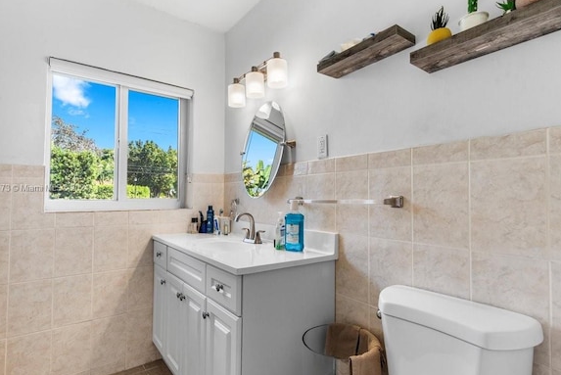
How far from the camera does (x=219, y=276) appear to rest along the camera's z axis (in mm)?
1318

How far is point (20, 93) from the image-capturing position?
5.70ft

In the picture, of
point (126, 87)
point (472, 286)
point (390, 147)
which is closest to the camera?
point (472, 286)

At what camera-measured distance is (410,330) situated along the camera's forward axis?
1.00 m

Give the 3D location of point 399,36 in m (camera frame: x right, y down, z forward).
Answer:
(0.45, -0.57, 1.19)

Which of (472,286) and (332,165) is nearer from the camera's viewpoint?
(472,286)

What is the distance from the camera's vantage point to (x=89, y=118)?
203cm

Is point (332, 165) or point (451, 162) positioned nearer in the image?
point (451, 162)

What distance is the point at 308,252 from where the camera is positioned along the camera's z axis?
1.56 metres

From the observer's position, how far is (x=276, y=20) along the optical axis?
198 cm

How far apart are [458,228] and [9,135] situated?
87.6 inches

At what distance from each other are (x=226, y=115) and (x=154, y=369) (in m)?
1.85

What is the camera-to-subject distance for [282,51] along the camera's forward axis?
192 centimetres

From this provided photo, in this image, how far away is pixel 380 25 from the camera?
138 cm

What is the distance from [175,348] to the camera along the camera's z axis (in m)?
1.74

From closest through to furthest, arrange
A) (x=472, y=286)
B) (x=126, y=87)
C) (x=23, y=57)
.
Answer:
(x=472, y=286) → (x=23, y=57) → (x=126, y=87)

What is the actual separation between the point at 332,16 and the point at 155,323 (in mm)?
2140

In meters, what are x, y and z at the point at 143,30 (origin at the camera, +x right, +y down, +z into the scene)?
(-0.95, -1.08, 2.16)

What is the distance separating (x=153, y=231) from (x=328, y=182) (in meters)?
1.30

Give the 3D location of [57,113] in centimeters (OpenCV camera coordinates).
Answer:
(-138, -46, 192)

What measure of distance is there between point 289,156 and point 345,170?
430 mm

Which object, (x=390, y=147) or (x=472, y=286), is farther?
(x=390, y=147)

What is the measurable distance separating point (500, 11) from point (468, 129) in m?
0.38
